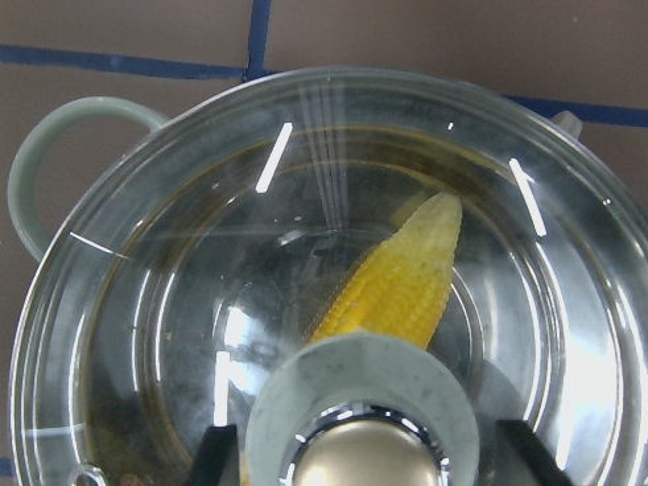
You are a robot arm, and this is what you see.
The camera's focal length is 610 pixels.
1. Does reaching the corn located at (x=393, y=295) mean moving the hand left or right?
right
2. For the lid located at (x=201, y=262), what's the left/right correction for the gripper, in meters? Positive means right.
-0.067
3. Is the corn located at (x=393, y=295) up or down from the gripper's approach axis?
up
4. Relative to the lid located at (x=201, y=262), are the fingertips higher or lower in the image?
Lower
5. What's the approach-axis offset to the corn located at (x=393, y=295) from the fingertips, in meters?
0.095
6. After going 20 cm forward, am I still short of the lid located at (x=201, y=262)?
Nope
